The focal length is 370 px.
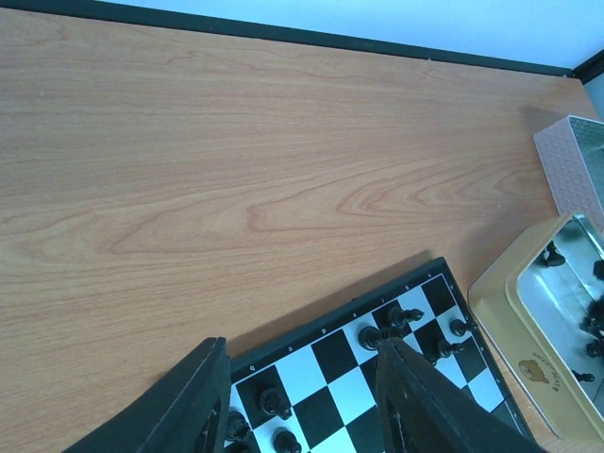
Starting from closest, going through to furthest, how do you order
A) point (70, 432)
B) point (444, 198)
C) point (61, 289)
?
point (70, 432) → point (61, 289) → point (444, 198)

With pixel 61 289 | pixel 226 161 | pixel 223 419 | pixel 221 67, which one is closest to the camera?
pixel 223 419

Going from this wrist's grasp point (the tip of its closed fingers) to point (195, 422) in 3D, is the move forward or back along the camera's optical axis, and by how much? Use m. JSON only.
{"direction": "back", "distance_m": 0.020}

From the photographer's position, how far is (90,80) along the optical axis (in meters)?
0.298

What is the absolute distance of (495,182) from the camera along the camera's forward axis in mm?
470

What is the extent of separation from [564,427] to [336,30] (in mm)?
504

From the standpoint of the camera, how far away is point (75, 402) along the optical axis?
226mm

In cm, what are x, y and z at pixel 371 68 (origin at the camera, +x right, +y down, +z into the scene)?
(8.8, -19.3, 44.6)

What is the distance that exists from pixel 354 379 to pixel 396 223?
6.47 inches

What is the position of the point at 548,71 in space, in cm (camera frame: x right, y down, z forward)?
(46.4, -29.0, 67.8)

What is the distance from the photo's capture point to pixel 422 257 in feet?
1.241

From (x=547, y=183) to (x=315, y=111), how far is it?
1.194 feet

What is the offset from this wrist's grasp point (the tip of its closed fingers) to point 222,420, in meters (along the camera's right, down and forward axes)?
(-0.021, 0.014, -0.003)

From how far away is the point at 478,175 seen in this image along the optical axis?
0.459 metres

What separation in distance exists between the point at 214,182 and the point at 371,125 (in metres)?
0.196

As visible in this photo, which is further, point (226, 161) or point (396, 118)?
point (396, 118)

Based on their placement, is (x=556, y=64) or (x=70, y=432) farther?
(x=556, y=64)

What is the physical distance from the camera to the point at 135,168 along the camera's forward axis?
0.950 feet

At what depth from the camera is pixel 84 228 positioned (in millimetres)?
260

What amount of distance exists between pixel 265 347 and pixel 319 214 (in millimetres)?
133

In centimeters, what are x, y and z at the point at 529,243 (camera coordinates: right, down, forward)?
(25.6, 1.7, 40.5)

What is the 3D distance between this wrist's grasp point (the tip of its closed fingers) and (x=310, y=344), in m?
0.194

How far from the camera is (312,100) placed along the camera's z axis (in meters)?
0.389

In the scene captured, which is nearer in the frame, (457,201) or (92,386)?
(92,386)

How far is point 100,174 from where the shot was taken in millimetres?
277

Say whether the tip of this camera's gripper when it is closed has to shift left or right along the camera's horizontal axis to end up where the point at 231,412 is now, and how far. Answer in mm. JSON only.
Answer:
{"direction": "left", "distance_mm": 46}

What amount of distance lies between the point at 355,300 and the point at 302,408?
9.4 cm
